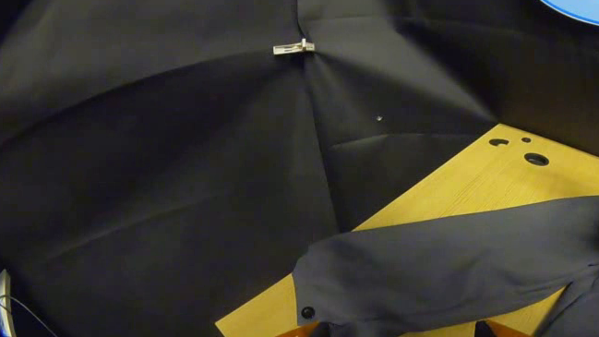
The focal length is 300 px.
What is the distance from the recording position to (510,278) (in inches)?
9.64

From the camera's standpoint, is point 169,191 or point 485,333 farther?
point 169,191

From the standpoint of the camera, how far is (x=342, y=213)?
0.772 meters

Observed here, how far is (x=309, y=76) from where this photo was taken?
2.216 feet

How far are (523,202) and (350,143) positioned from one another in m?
0.441

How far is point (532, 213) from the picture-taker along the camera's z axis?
329mm

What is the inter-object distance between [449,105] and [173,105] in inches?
25.10

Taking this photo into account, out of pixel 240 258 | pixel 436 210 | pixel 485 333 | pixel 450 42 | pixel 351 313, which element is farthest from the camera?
pixel 240 258

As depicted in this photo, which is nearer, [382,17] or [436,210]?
[436,210]

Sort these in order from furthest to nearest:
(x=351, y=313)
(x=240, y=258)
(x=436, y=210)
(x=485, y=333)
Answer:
(x=240, y=258)
(x=436, y=210)
(x=351, y=313)
(x=485, y=333)

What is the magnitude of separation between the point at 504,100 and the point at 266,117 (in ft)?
1.821

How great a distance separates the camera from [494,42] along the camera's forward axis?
0.471 metres

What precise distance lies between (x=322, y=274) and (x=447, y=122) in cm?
56.4

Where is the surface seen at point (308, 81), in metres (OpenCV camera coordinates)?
(0.011, -0.231, 0.677)

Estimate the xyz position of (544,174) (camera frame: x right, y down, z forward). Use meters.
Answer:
(0.447, 0.001, 0.412)

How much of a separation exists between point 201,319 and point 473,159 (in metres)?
0.847

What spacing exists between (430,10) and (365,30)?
0.164 metres

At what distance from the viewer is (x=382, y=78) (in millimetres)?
666

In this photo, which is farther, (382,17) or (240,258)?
(240,258)

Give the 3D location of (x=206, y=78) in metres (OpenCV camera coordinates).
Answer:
(-0.215, -0.218, 0.598)

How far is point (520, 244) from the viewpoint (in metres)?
0.285

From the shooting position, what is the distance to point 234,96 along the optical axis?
0.634 meters

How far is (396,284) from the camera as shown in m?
0.283
